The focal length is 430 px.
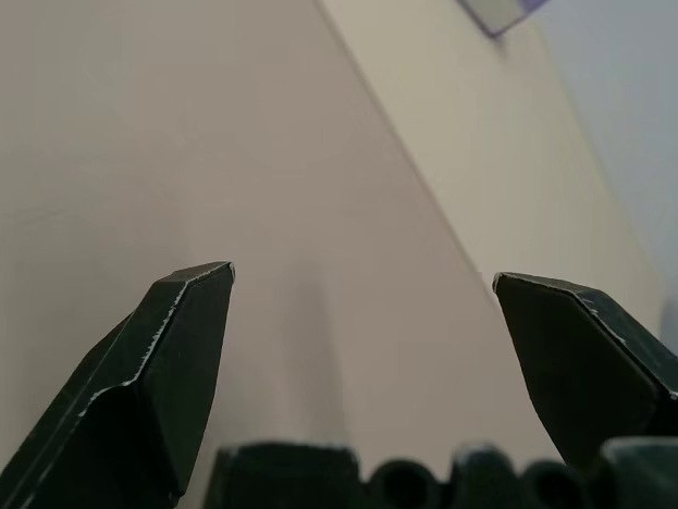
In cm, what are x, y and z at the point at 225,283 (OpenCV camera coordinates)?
(-2.5, 0.6, 9.7)

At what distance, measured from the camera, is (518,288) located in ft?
0.295

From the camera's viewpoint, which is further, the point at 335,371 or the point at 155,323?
the point at 335,371

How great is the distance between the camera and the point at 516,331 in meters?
0.092

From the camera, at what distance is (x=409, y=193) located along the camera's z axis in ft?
0.888

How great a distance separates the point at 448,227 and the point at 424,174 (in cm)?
3.9

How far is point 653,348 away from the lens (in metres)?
0.062

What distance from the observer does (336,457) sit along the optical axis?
5.4 centimetres

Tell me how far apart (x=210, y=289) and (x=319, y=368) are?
3.98 inches

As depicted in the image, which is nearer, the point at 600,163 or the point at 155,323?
the point at 155,323

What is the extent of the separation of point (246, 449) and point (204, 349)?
31 millimetres

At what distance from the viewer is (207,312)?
0.266ft

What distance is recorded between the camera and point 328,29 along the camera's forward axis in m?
0.262

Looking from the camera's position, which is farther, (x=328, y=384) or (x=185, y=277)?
(x=328, y=384)

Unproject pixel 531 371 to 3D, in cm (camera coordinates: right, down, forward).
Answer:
(3.9, 2.3, 8.6)

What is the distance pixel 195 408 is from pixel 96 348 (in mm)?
19

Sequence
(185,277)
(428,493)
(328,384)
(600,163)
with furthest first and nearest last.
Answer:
(600,163) → (328,384) → (185,277) → (428,493)

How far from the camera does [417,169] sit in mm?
285

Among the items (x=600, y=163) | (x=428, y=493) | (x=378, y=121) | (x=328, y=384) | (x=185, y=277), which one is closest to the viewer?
(x=428, y=493)

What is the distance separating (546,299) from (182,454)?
0.221ft

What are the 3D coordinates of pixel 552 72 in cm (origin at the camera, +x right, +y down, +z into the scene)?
(26.9, -23.0, 54.0)

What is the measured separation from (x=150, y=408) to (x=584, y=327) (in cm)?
6.6

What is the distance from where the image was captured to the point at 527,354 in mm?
88
